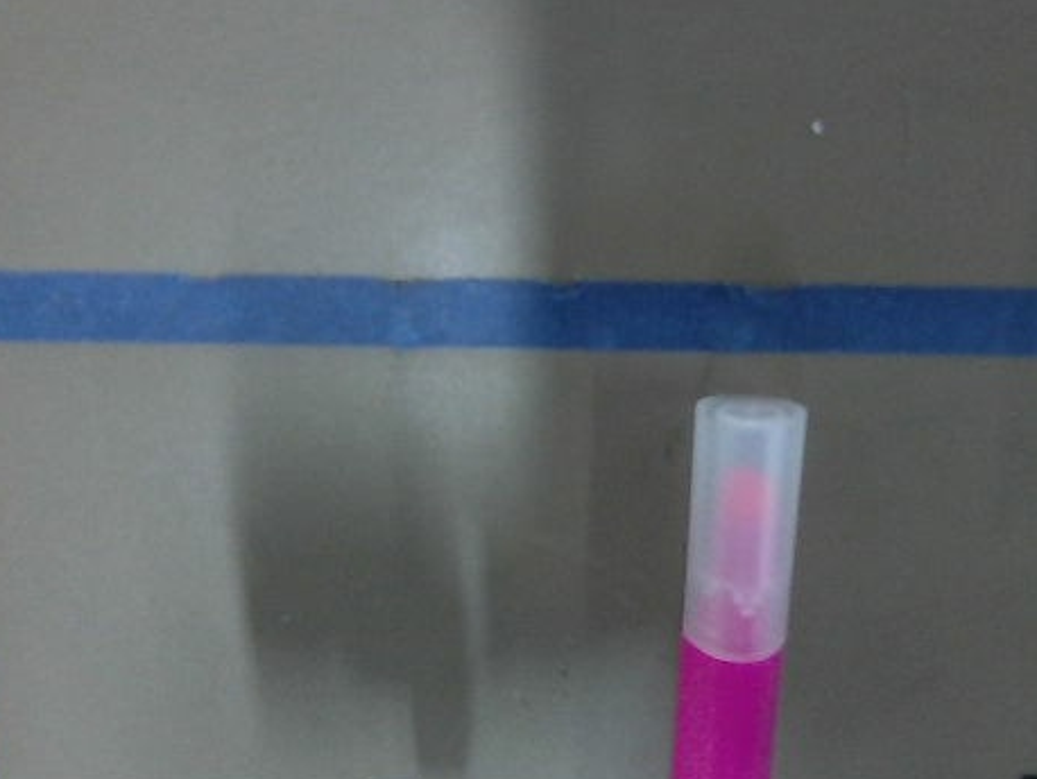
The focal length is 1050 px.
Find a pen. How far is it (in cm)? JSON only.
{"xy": [748, 435], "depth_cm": 15.1}
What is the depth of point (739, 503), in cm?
15.3
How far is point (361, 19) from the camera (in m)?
0.14
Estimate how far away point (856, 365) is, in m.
0.15
